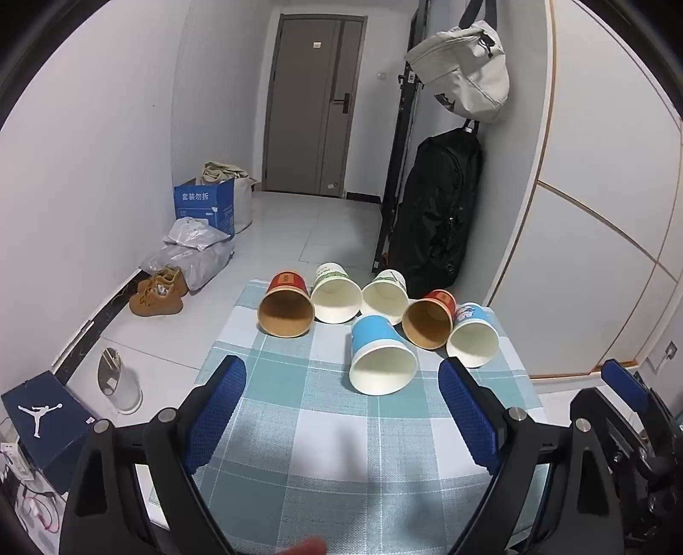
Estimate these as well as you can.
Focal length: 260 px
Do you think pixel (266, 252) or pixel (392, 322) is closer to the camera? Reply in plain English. Pixel (392, 322) is the nearer one.
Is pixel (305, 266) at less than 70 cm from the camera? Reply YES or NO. NO
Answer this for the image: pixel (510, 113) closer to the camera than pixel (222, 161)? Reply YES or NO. YES
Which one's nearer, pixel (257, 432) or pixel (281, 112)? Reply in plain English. Pixel (257, 432), by the look of it.
